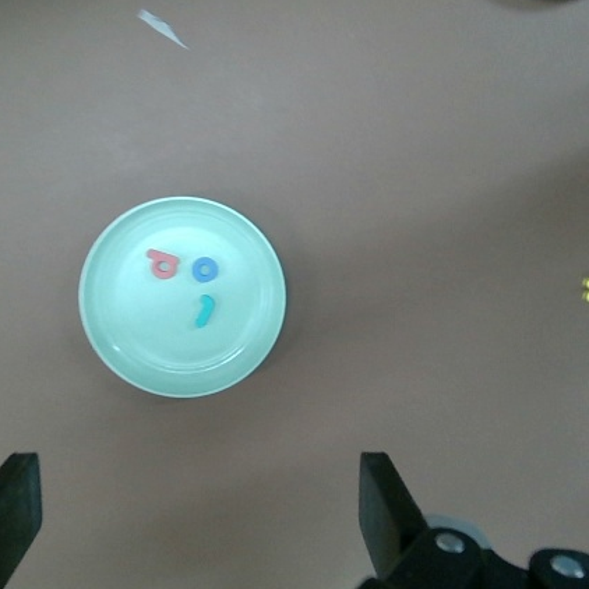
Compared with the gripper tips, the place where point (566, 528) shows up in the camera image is lower.
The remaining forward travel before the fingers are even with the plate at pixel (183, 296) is 377 mm.
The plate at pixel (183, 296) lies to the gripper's left.
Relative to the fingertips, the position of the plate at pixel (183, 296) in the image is higher.
